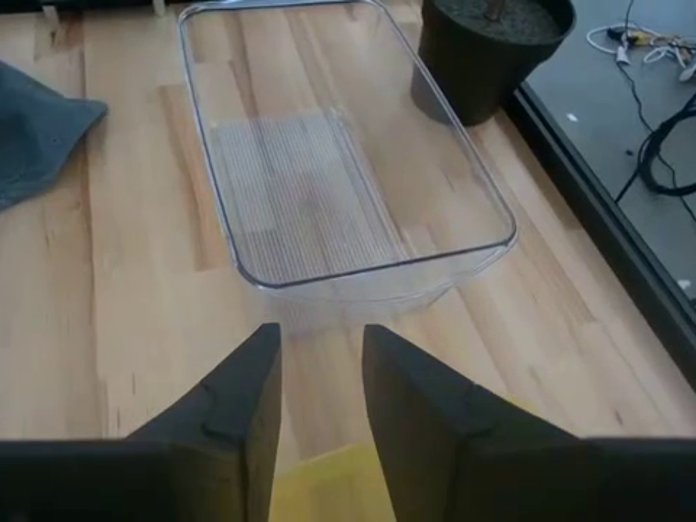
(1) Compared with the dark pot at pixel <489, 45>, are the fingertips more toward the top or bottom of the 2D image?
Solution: bottom
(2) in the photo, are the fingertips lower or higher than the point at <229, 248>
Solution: lower
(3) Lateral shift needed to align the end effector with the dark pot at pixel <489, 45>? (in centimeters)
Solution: right: 14.3 centimeters
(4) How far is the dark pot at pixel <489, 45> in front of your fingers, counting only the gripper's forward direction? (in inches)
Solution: 11.6 inches
